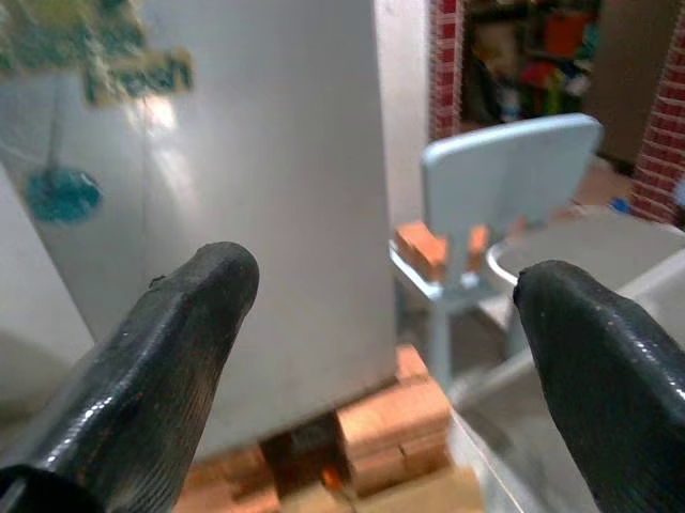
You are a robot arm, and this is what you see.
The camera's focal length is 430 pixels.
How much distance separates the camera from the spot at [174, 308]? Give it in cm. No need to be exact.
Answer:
7cm.
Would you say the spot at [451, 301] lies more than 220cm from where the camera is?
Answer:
No.
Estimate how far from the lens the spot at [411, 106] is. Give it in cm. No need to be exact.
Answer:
101cm.
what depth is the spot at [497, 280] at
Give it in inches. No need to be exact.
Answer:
30in.
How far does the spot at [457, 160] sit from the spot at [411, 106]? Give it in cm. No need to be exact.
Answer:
36cm.
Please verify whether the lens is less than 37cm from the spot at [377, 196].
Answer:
No.
